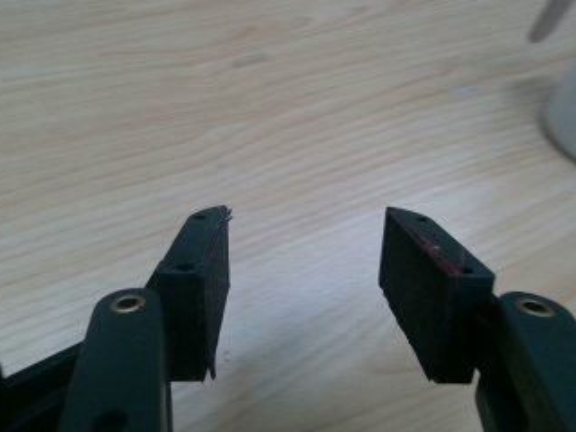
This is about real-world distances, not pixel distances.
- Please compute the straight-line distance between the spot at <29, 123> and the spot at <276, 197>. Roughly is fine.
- About 13 centimeters apart.
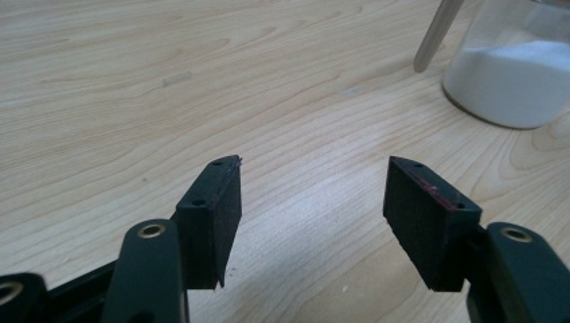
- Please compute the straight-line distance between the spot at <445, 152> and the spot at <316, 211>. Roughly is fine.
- About 10 centimeters apart.
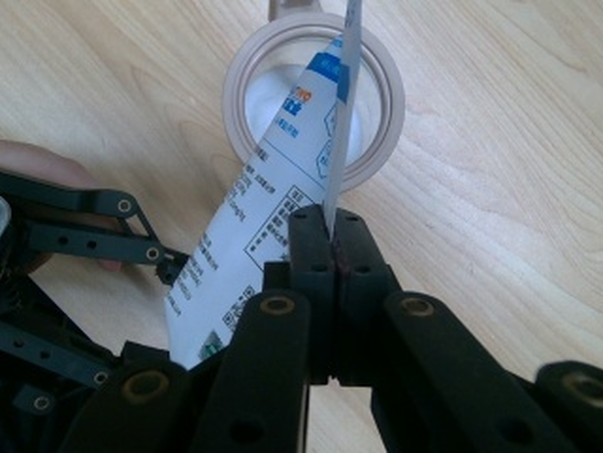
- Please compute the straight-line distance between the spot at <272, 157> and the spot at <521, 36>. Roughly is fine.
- About 23 centimeters apart.
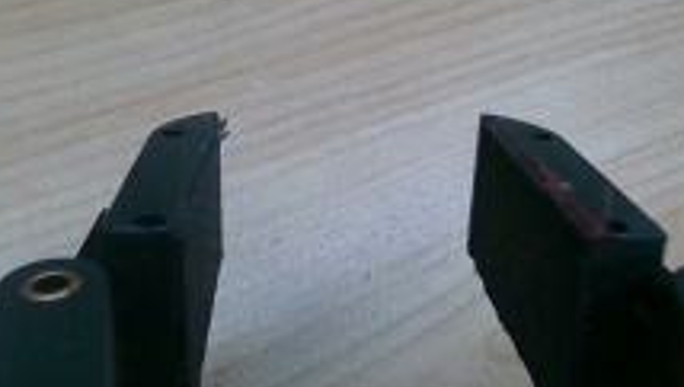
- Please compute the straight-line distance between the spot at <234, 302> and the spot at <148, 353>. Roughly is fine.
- About 5 centimeters apart.
